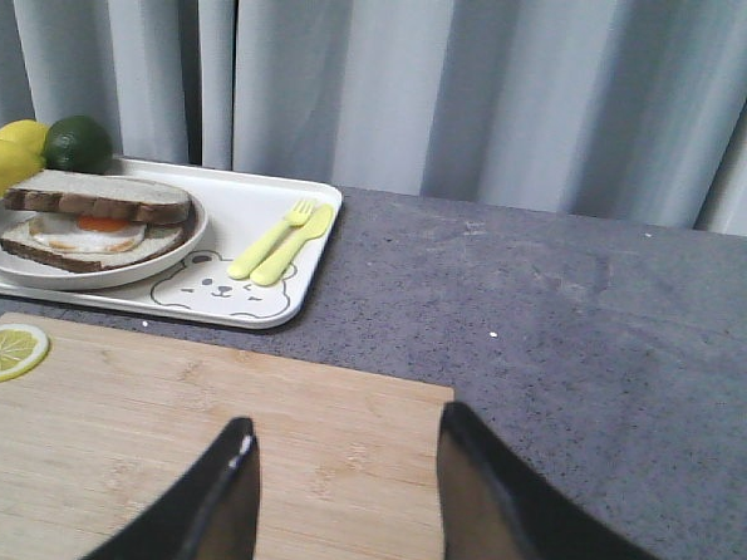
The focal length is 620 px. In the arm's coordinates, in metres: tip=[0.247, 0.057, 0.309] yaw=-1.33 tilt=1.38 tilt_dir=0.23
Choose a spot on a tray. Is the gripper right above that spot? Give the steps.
Tray: pixel (196, 291)
Where the gripper would land: below the picture
Error right in the picture ≈ -0.121 m
Error up in the picture ≈ 0.349 m
Picture right, in the arm's axes = (cos(yaw), sin(yaw)) = (cos(-1.33), sin(-1.33)) = (0.238, -0.971)
Picture up, in the arm's axes = (-sin(yaw), cos(yaw)) = (0.971, 0.238)
Move = error right × picture right + error up × picture up = -0.121 × (0.238, -0.971) + 0.349 × (0.971, 0.238) = (0.310, 0.201) m
New position = tip + move = (0.247, 0.057) + (0.310, 0.201) = (0.557, 0.258) m
Length of the move = √(0.310² + 0.201²) = 0.369 m
Lined up (within 0.02 m)? 0.369 ≥ 0.02, so no
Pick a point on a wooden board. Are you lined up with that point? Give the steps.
Wooden board: pixel (59, 451)
Where the gripper would land: below the picture
Error right in the picture ≈ -0.159 m
Error up in the picture ≈ 0.166 m
Picture right, in the arm's axes = (cos(yaw), sin(yaw)) = (cos(-1.33), sin(-1.33)) = (0.238, -0.971)
Picture up, in the arm's axes = (-sin(yaw), cos(yaw)) = (0.971, 0.238)
Move = error right × picture right + error up × picture up = -0.159 × (0.238, -0.971) + 0.166 × (0.971, 0.238) = (0.123, 0.194) m
New position = tip + move = (0.247, 0.057) + (0.123, 0.194) = (0.370, 0.251) m
Length of the move = √(0.123² + 0.194²) = 0.230 m
Lined up (within 0.02 m)? 0.230 ≥ 0.02, so no
